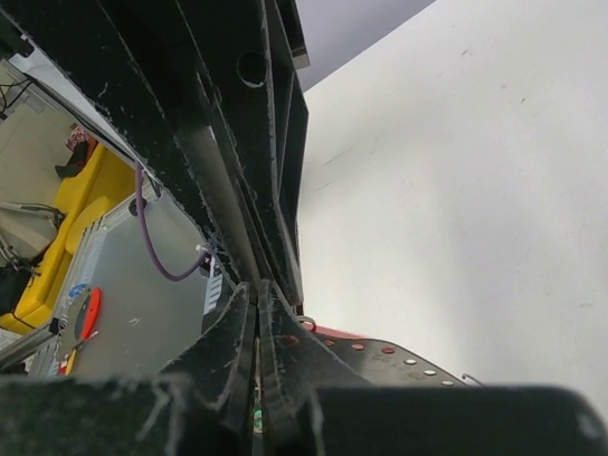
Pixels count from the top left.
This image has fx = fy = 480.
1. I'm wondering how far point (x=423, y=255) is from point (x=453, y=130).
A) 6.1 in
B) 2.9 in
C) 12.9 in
A
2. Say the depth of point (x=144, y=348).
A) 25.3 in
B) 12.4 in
A
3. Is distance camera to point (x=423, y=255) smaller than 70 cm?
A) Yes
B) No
A
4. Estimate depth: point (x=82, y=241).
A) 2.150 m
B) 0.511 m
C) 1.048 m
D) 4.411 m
C
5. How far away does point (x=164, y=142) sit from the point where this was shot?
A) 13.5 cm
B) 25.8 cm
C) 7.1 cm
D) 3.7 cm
A
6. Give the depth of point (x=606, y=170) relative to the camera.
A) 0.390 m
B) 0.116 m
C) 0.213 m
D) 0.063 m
A
